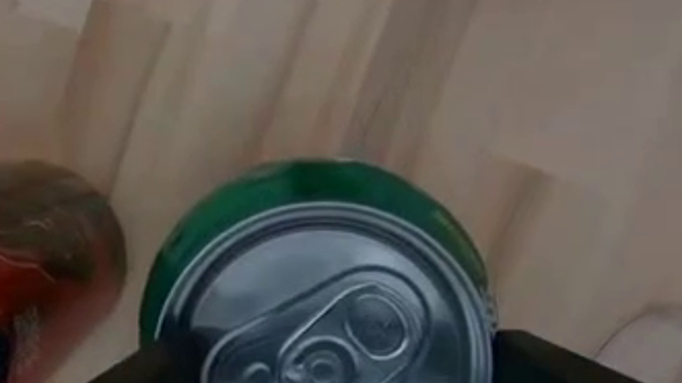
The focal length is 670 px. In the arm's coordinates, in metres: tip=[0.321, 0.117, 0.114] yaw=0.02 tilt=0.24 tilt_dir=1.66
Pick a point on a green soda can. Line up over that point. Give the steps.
Green soda can: at (320, 365)
Where the gripper would land: (336, 363)
Offset right in the picture ~ -0.003 m
Offset up in the picture ~ 0.000 m
Picture right, in the arm's axes = (cos(yaw), sin(yaw)) = (cos(0.02), sin(0.02)) = (1.000, 0.020)
Picture up, in the arm's axes = (-sin(yaw), cos(yaw)) = (-0.020, 1.000)
Move = offset right * picture right + offset up * picture up = -0.003 * (1.000, 0.020) + 0.000 * (-0.020, 1.000) = (-0.003, 0.000) m
Goal = tip + move = (0.321, 0.117) + (-0.003, 0.000) = (0.318, 0.117) m
Distance to move = sqrt((-0.003)**2 + 0.000**2) = 0.003 m
Lined up before the move (within 0.02 m)? 0.003 < 0.02, so yes
